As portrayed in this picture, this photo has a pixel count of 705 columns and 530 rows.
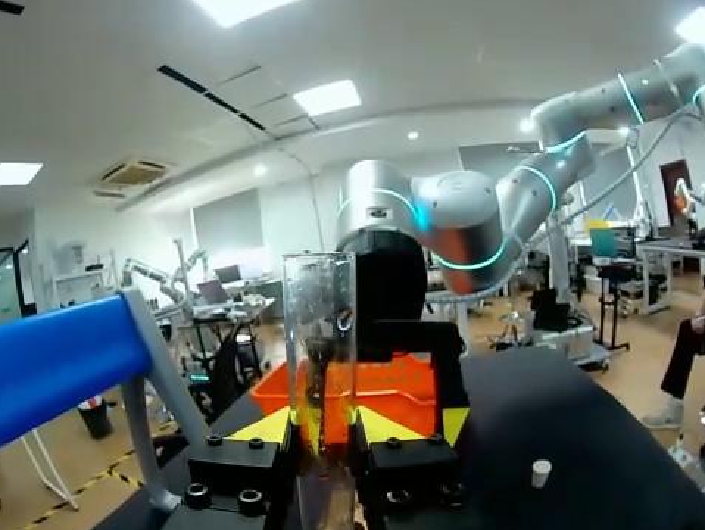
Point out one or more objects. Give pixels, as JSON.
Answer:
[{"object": "clear glass test tube", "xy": [320, 324]}]

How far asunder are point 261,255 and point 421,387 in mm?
5405

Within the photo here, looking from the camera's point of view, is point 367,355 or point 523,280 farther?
point 523,280

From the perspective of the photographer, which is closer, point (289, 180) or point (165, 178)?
point (165, 178)

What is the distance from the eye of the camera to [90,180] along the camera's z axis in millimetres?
2836

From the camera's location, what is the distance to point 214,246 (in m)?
5.748

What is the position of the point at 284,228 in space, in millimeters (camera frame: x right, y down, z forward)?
(-1191, -651, 5454)

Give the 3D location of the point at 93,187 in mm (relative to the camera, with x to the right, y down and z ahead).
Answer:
(-3481, -1178, 3099)

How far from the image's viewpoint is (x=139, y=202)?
4.065m

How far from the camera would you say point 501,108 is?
10.545ft

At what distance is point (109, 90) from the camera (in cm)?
156.3

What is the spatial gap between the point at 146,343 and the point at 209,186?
5.068 m

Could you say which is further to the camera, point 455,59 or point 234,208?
point 234,208

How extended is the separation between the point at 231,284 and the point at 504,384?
5.603m

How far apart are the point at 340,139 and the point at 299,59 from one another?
5.872ft

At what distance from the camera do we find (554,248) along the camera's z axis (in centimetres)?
202.9

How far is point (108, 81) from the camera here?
146.0 centimetres

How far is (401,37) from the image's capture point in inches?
77.45
